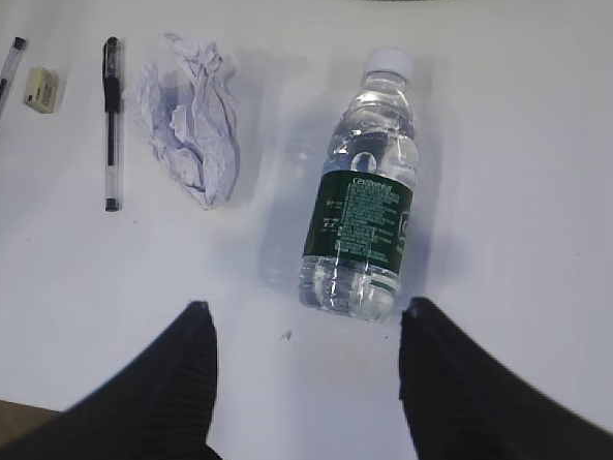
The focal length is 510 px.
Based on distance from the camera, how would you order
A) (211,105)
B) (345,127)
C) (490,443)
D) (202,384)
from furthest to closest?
(211,105), (345,127), (202,384), (490,443)

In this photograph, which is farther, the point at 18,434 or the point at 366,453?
the point at 18,434

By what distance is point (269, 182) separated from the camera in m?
0.374

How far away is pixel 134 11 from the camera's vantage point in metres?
0.433

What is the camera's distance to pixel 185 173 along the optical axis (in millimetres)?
357

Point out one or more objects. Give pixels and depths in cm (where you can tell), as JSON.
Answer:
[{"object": "waste paper", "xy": [195, 120], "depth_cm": 34.1}, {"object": "water bottle", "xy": [363, 221]}, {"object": "small eraser", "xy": [41, 88], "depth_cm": 41.1}]

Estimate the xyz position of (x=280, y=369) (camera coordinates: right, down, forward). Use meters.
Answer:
(-0.017, 0.093, 0.343)

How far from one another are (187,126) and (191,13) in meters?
0.131

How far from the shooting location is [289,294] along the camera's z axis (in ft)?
1.158

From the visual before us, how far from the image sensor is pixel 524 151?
342 mm

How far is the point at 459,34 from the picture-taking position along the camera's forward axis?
0.370 meters

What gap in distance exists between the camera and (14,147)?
42.6cm

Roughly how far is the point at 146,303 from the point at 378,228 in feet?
0.606

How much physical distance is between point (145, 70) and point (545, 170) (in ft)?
0.916

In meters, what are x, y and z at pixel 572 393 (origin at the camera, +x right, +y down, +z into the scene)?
(0.157, 0.096, 0.306)

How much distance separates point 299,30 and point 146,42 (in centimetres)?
13.2

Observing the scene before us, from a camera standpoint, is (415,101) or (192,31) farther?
(192,31)

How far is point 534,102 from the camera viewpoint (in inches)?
13.68
